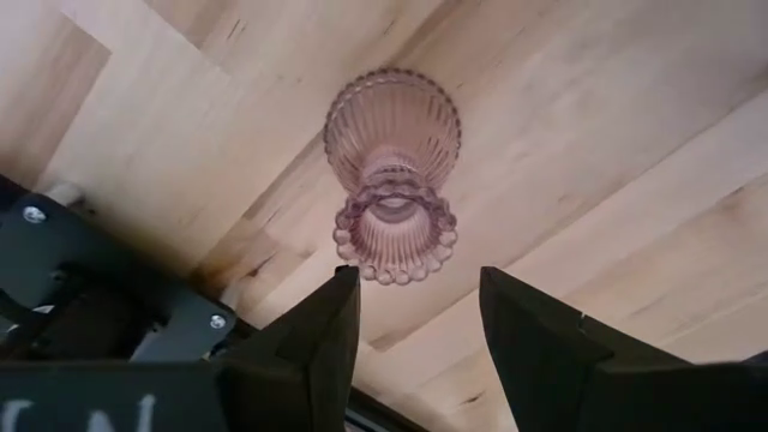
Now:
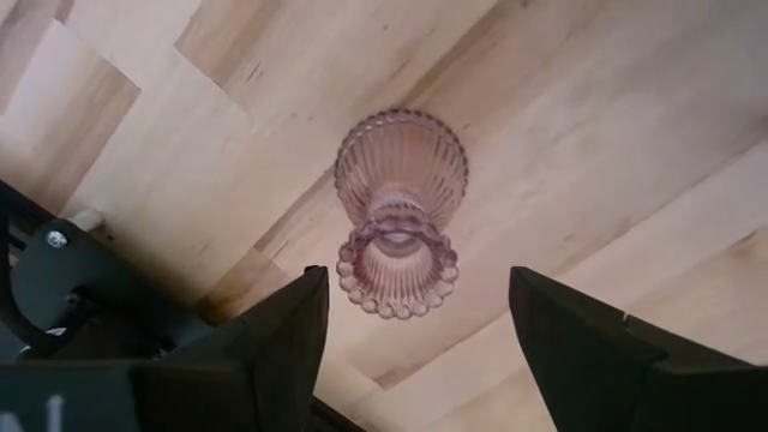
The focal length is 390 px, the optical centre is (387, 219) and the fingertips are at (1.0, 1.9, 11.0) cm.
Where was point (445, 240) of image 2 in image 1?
[444, 204]
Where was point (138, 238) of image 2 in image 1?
[122, 211]
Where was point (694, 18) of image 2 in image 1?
out of view
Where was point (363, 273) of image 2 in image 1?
[360, 239]
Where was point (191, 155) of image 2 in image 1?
[172, 122]
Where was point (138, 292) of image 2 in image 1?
[128, 266]
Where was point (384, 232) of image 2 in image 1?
[381, 197]
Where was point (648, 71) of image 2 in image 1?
[647, 23]
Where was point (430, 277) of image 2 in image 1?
[428, 242]
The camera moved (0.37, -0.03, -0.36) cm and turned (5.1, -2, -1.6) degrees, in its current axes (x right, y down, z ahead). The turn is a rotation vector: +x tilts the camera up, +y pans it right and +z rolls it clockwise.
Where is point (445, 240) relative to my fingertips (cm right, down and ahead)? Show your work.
Same point in image 1: (444, 204)
Lens distortion: small
Without the rotation = (444, 204) rotated by (-5.1, 2, 1.6) degrees = (458, 241)
Shift in x = 458 - 445 = 13 px
Pixels from centre = 458 - 387 = 71 px
Depth = (focal length * move right - pixels from centre * move ahead) / shift = (390 * 0.37 - 71 * (-0.36)) / 13 = (144.3 - (-25.56)) / 13 = 169.86 / 13 = 13.1 cm
Right of the camera = (x - centre x) * depth / focal length = (445 - 387) * 13.1 / 390 = 1.9 cm
Down from the camera = (y - centre y) * depth / focal length = (240 - 219) * 13.1 / 390 = 0.7 cm
From the fingertips = (right, down, depth) - fingertips = (1.9, 0.7, 13.1) - (1.0, 1.9, 11.0) = (0.9, -1.2, 2.1) cm
Would closing now pinch that exact spot? no
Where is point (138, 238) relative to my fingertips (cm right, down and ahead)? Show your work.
Same point in image 1: (122, 211)
Lens distortion: small
Without the rotation = (122, 211) rotated by (-5.1, 2, 1.6) degrees = (141, 238)
Shift in x = 141 - 138 = 3 px, too small to triangulate
Depth by eye ≈ 23.0 cm
Right of the camera = (x - centre x) * depth / focal length = (138 - 387) * 23.0 / 390 = -14.7 cm
Down from the camera = (y - centre y) * depth / focal length = (238 - 219) * 23.0 / 390 = 1.1 cm
From the fingertips = (right, down, depth) - fingertips = (-14.7, 1.1, 23.0) - (1.0, 1.9, 11.0) = (-15.7, -0.8, 12.0) cm
Would closing now pinch that exact spot? no
